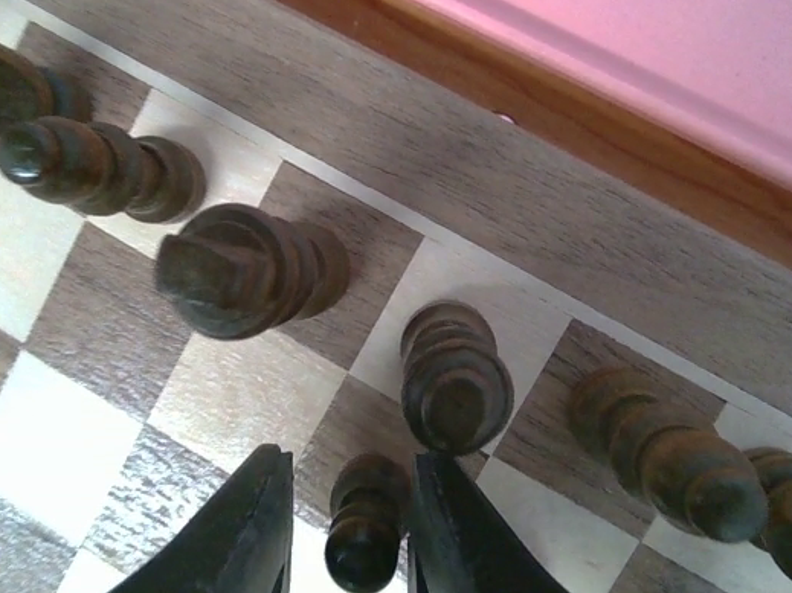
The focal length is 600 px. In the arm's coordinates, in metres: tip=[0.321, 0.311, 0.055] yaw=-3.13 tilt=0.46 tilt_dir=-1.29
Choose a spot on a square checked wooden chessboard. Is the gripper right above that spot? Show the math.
Square checked wooden chessboard: pixel (52, 423)
Spot straight below the gripper: (364, 461)
Error right in the picture ≈ -0.065 m
Error up in the picture ≈ 0.002 m
Picture right, in the arm's axes = (cos(yaw), sin(yaw)) = (cos(-3.13), sin(-3.13)) = (-1.000, -0.012)
Picture up, in the arm's axes = (-sin(yaw), cos(yaw)) = (0.012, -1.000)
Move = error right × picture right + error up × picture up = -0.065 × (-1.000, -0.012) + 0.002 × (0.012, -1.000) = (0.065, -0.001) m
Goal = tip + move = (0.321, 0.311) + (0.065, -0.001) = (0.386, 0.310) m
Distance to move = √(0.065² + (-0.001)²) = 0.065 m
Lined up (within 0.02 m)? 0.065 ≥ 0.02, so no
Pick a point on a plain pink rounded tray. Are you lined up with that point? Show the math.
Plain pink rounded tray: pixel (693, 12)
Spot straight below the gripper: (364, 461)
Error right in the picture ≈ 0.066 m
Error up in the picture ≈ 0.089 m
Picture right, in the arm's axes = (cos(yaw), sin(yaw)) = (cos(-3.13), sin(-3.13)) = (-1.000, -0.012)
Picture up, in the arm's axes = (-sin(yaw), cos(yaw)) = (0.012, -1.000)
Move = error right × picture right + error up × picture up = 0.066 × (-1.000, -0.012) + 0.089 × (0.012, -1.000) = (-0.065, -0.090) m
Goal = tip + move = (0.321, 0.311) + (-0.065, -0.090) = (0.256, 0.221) m
Distance to move = √((-0.065)² + (-0.090)²) = 0.111 m
Lined up (within 0.02 m)? 0.111 ≥ 0.02, so no
